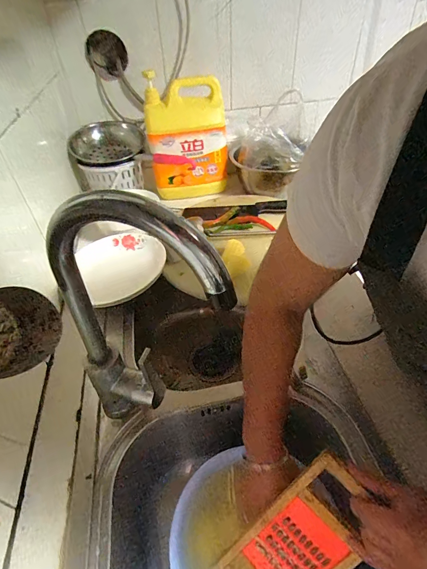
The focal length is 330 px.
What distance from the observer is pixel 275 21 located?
826 mm

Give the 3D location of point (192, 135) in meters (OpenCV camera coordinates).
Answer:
(-0.047, -0.338, 0.740)

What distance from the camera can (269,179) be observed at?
787mm

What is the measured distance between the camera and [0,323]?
0.301 metres

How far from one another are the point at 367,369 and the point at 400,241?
0.314 meters

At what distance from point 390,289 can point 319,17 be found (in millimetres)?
935

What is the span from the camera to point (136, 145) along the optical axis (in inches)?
33.64

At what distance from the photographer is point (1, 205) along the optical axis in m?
0.636

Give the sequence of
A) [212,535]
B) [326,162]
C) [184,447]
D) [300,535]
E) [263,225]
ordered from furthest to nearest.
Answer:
[263,225] → [184,447] → [212,535] → [300,535] → [326,162]

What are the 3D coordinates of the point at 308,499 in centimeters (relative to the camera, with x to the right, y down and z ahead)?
(10.5, 23.6, 35.9)

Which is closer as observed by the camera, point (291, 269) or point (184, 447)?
point (291, 269)

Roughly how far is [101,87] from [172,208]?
40.9cm

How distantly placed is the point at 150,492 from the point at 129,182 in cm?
65.2

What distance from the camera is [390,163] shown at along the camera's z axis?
202 mm

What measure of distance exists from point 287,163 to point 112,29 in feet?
1.907

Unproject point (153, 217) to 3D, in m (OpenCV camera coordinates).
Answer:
(-0.041, -0.045, 0.221)

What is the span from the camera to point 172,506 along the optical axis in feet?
1.677

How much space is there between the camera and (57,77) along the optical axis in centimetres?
94.1

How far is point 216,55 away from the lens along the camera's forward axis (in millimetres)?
914

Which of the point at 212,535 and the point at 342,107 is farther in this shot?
the point at 212,535

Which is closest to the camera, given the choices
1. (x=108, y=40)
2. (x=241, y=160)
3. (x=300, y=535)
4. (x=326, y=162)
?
(x=326, y=162)

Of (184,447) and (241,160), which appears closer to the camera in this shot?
(184,447)

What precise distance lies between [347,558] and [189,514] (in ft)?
0.687
